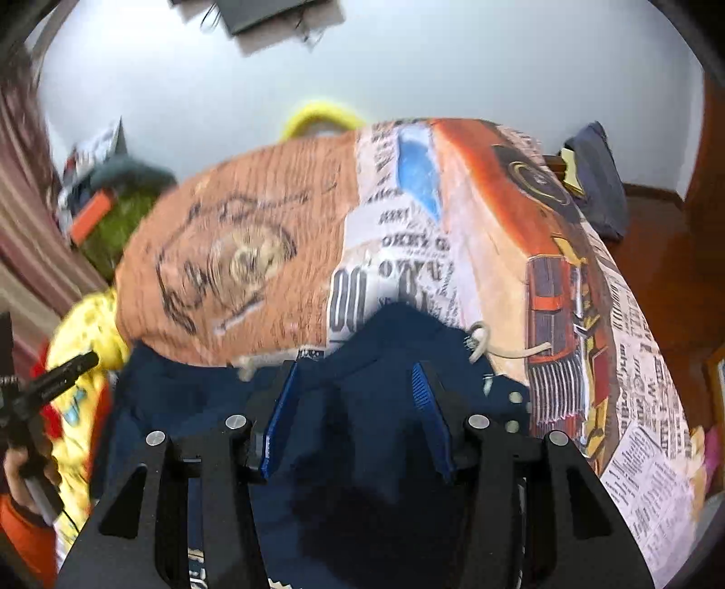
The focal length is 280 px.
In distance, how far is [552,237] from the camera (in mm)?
265

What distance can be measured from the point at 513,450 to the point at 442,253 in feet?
0.711

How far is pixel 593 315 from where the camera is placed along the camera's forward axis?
0.678 feet

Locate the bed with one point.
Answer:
[635,476]

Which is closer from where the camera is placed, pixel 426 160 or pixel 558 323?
pixel 558 323

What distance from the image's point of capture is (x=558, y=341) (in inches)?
8.09

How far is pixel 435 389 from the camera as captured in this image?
3.69 inches

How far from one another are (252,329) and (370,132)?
14.44 inches

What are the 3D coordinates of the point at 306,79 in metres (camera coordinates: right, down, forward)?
(-0.186, -0.855, 0.823)

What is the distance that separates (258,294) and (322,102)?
96.8 centimetres

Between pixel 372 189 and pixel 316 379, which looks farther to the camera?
pixel 372 189

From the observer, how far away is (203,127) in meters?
0.980

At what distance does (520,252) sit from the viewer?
0.260 meters

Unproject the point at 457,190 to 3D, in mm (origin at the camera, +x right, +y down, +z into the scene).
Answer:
(117, -125, 286)

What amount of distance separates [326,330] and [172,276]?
27.9 cm

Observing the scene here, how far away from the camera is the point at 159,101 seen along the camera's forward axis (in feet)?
2.719

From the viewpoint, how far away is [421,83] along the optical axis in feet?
2.611

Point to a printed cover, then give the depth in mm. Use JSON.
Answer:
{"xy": [281, 254], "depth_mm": 359}

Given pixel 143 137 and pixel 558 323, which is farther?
pixel 143 137
